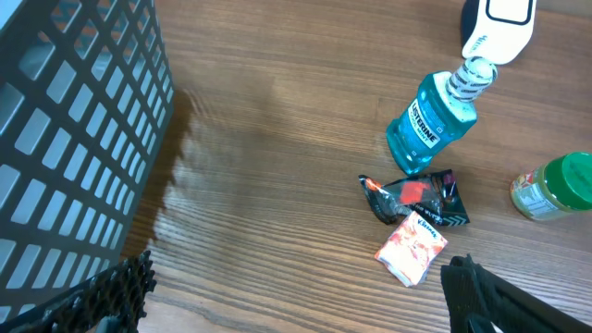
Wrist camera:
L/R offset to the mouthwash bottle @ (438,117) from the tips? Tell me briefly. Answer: 15.0 cm to the right, roughly.
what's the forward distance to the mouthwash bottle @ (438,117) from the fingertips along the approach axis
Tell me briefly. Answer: 23.7 cm or so.
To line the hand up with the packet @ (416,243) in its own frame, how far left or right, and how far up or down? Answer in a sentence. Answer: Go 13.9 cm to the right and 16.0 cm down.
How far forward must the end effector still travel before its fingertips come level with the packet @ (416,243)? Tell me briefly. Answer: Something like 20.3 cm.
